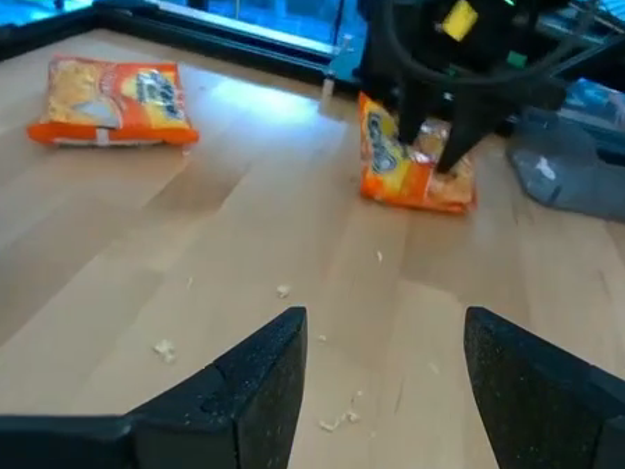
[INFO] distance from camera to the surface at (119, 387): 226 mm
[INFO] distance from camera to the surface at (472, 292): 317 mm
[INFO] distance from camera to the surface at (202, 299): 277 mm
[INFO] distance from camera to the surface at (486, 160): 489 mm
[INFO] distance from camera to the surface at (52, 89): 394 mm
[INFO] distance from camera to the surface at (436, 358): 268 mm
